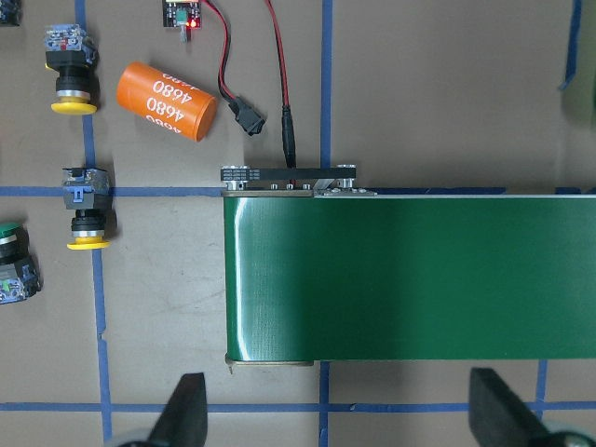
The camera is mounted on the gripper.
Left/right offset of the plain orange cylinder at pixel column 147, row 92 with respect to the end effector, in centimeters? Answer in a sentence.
Lining my fingers up with the plain orange cylinder at pixel column 147, row 92 takes a sideways move of 15.1 centimeters to the left.
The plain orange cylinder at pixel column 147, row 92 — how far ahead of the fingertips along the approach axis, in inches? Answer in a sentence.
Only counting the approach direction, the plain orange cylinder at pixel column 147, row 92 is forward of the fingertip plane by 9.6 inches.
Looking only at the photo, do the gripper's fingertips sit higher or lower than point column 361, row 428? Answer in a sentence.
In the photo, the gripper's fingertips appear higher than point column 361, row 428.
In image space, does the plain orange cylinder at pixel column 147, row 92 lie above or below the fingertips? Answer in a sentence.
In the 2D image, the plain orange cylinder at pixel column 147, row 92 is above the fingertips.
